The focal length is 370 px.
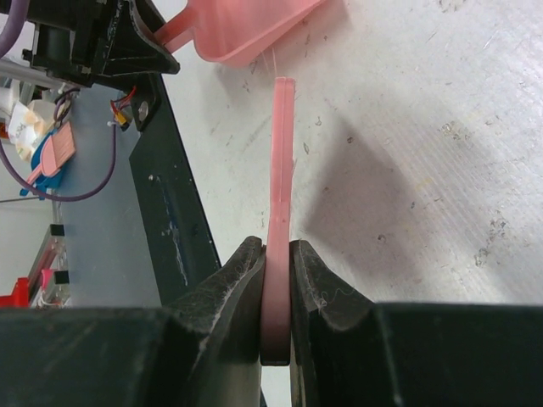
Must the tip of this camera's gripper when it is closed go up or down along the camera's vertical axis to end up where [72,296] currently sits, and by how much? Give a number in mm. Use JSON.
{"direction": "down", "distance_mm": 176}

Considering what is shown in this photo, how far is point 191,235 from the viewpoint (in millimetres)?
437

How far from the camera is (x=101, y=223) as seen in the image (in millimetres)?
675

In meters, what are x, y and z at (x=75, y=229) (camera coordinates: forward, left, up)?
(0.795, 0.417, -0.055)

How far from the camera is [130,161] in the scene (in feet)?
1.943

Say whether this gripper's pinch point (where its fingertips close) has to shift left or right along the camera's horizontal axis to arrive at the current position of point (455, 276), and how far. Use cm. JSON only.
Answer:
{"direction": "right", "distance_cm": 10.6}

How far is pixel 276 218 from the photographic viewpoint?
14.2 centimetres

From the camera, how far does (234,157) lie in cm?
38.6

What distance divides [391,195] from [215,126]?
237 millimetres

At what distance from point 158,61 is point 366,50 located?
0.670 ft

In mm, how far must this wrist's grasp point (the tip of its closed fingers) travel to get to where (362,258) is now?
129

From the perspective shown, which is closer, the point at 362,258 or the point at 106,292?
the point at 362,258

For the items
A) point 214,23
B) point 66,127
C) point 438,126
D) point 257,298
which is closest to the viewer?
point 257,298

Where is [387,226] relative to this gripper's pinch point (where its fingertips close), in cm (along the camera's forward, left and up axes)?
(9.8, -7.7, 0.2)

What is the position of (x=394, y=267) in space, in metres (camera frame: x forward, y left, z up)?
(0.240, -0.082, -0.042)

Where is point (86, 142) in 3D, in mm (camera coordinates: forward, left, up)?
(790, 393, 129)

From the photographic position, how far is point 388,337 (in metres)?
0.031

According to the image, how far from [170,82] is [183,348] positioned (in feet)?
1.722

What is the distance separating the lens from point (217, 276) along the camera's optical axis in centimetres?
10.0

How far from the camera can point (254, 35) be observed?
1.152ft

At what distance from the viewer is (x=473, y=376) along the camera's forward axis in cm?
2.9

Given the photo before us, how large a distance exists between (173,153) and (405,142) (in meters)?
0.328

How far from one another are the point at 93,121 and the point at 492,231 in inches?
30.09

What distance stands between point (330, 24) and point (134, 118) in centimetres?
39.9

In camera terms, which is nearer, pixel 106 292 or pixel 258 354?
pixel 258 354

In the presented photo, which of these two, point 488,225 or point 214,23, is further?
point 214,23

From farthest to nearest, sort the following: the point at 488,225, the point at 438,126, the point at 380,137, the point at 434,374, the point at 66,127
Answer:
the point at 66,127 → the point at 380,137 → the point at 438,126 → the point at 488,225 → the point at 434,374
